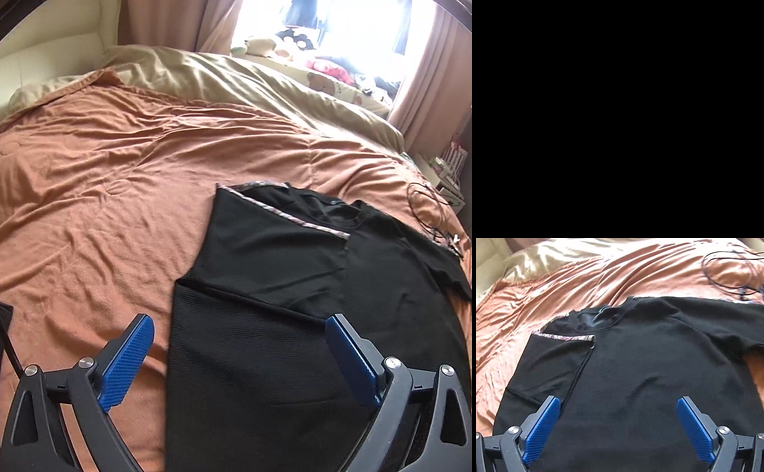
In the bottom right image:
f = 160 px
* **the black ribbed short-sleeved t-shirt at (646,377) depth from viewpoint:** 0.314 m
* **point-to-point distance point (494,350)–point (705,387):** 0.778 m
* **point (593,403) distance from viewpoint:** 0.311 m
* **depth to point (634,325):** 0.393 m
* **greater camera distance (point (586,456), point (562,420)):** point (562,420)
* **more remote of point (568,459) and point (494,350):** point (494,350)
* **point (705,387) depth value:** 0.262 m
